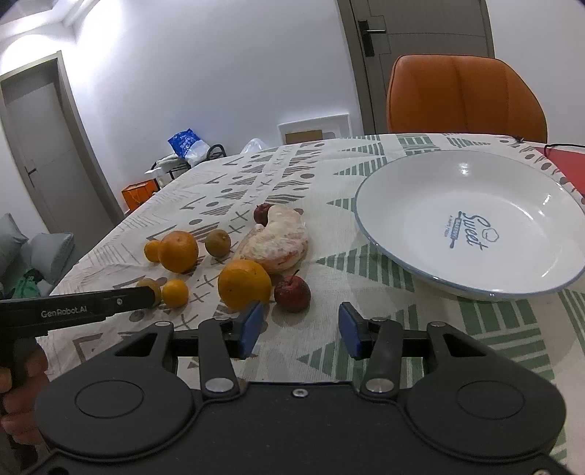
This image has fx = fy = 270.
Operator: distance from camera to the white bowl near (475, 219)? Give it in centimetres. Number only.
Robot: 21.1
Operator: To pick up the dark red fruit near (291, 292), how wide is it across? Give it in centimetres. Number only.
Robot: 2.5
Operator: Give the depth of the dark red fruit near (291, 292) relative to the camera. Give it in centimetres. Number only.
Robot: 18.1
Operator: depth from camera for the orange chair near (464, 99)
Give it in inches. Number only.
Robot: 22.6
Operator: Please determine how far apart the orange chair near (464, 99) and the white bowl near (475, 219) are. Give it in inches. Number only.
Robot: 23.5
